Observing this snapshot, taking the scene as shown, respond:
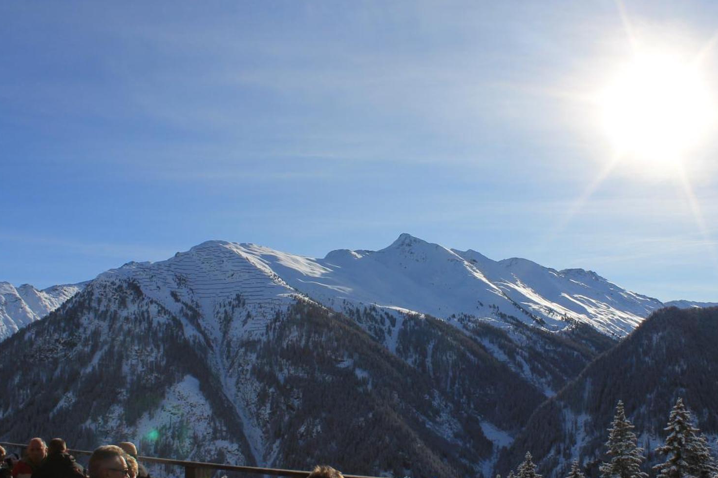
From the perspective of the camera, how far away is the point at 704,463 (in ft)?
85.0

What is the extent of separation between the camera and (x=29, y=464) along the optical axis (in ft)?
35.0

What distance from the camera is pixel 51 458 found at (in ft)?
26.9

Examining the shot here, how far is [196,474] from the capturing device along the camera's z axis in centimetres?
1010

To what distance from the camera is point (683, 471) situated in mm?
25811

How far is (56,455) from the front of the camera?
8228 mm

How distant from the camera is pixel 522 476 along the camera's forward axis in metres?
33.0

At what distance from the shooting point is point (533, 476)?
1309 inches

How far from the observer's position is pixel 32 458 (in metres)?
10.2
